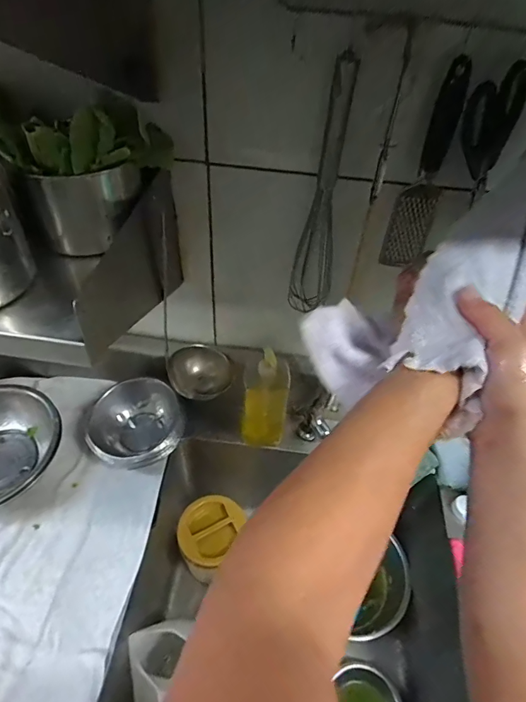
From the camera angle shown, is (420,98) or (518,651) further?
(420,98)

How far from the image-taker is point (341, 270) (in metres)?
0.604

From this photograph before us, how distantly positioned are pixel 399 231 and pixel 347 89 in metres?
0.188

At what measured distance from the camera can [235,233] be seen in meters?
0.768

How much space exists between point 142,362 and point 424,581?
0.712m

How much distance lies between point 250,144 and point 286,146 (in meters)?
0.047

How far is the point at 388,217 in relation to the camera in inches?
21.36

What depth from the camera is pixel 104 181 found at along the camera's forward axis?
1.538ft

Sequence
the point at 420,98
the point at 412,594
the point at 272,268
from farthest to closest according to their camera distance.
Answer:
the point at 412,594
the point at 272,268
the point at 420,98

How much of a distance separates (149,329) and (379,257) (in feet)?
1.426

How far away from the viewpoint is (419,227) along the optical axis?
1.831 ft

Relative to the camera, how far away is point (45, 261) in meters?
0.500

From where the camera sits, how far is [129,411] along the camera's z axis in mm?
805

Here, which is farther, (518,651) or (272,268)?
(272,268)

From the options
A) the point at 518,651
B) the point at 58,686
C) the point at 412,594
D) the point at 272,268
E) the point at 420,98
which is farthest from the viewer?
the point at 412,594

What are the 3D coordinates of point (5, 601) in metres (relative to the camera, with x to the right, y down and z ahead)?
(-0.380, 0.369, 0.615)

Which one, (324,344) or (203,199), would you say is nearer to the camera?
(324,344)

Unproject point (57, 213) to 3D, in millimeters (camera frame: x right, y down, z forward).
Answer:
(-229, -153, 464)

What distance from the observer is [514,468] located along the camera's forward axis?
32.5 centimetres

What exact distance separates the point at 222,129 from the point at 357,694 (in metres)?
0.971

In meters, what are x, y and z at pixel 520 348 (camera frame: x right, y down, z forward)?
(0.201, -0.002, 0.325)

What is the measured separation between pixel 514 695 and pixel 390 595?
663mm

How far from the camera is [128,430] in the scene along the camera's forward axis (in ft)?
2.601
